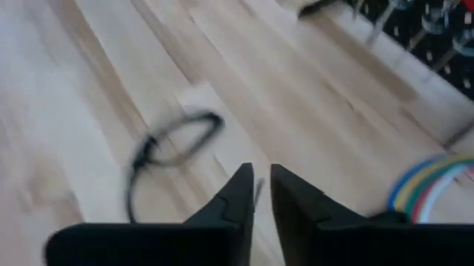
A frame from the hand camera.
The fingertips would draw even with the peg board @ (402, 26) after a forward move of 224 millimeters.
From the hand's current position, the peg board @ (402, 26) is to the right.
